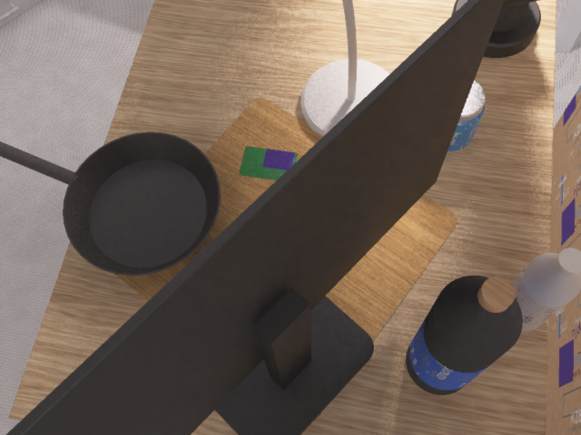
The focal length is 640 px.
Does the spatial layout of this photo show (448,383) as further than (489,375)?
No

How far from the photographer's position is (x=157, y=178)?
1.005m

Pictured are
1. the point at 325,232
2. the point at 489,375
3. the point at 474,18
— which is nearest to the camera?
the point at 474,18

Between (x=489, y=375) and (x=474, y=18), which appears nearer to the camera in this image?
(x=474, y=18)

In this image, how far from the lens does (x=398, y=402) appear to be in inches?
33.80

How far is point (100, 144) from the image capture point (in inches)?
81.28

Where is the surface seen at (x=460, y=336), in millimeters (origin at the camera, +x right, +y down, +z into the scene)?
(169, 119, 643)

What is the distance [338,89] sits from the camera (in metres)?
1.047

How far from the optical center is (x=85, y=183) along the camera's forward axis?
98.2 centimetres

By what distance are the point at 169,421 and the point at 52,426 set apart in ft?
0.745

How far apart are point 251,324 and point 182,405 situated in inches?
4.11

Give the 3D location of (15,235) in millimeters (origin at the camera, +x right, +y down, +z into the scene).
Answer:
(-853, 55, 1938)

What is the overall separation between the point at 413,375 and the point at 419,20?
621 millimetres

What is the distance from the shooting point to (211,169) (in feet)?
3.161

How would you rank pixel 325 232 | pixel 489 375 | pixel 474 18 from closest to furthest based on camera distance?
pixel 474 18, pixel 325 232, pixel 489 375

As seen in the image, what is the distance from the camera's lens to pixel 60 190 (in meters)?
1.998

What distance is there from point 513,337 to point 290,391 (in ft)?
1.070

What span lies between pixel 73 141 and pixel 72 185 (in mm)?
1192

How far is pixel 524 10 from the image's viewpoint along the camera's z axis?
3.412 feet

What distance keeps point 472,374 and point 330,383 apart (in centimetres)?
20.2

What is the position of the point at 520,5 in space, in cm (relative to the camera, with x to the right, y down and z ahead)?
(36.0, -33.2, 101.8)

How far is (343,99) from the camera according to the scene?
1.038 m
